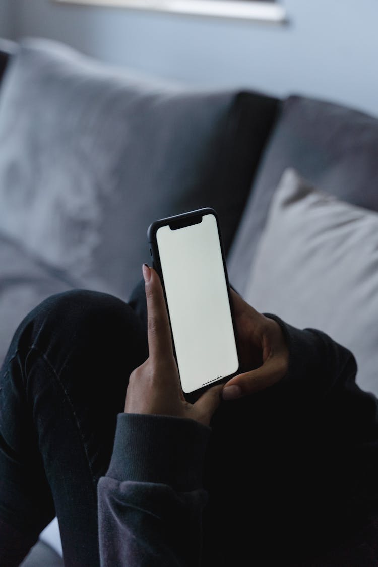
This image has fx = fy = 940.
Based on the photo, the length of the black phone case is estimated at 15 cm.
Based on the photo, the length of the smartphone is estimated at 15 cm.
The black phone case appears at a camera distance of 77 cm.
